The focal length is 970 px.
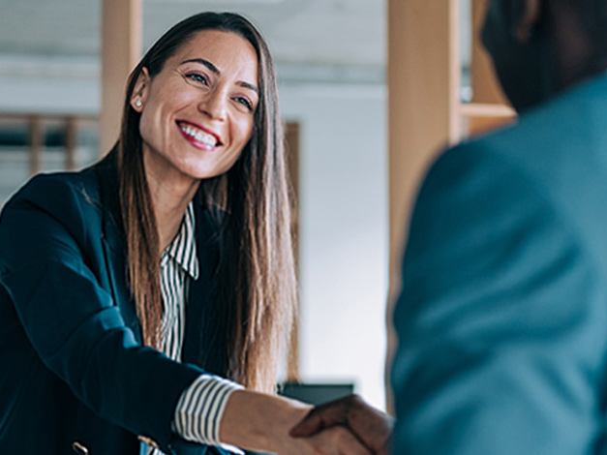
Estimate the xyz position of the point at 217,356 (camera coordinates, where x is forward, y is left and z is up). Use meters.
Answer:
(1.48, 0.13, -0.20)

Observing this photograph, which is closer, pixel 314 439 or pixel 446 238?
pixel 446 238

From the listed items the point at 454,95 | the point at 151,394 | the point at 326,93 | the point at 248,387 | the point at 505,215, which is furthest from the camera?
the point at 326,93

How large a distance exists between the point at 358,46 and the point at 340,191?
1709mm

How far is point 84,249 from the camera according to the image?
1320 mm

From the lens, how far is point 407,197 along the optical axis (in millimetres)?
3185

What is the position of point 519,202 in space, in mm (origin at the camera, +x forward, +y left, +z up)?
(530, -117, 13)

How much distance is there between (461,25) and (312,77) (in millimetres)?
1811

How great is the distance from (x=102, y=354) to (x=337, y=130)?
322 inches

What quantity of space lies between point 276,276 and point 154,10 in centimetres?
556

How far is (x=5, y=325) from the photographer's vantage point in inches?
53.2

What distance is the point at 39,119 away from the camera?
8.84m

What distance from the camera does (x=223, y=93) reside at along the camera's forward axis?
145cm

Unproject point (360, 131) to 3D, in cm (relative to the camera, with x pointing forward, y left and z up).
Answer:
(928, -54, 92)

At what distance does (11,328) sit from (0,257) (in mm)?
124

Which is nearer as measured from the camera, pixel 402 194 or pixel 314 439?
pixel 314 439

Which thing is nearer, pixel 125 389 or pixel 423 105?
pixel 125 389

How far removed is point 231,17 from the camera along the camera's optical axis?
1.49 meters

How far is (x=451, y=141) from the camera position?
3.00 meters

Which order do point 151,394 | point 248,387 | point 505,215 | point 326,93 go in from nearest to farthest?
point 505,215 < point 151,394 < point 248,387 < point 326,93

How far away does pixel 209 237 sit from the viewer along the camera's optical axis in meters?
1.53

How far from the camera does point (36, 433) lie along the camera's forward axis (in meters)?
1.30

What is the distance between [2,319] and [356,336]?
26.3 ft
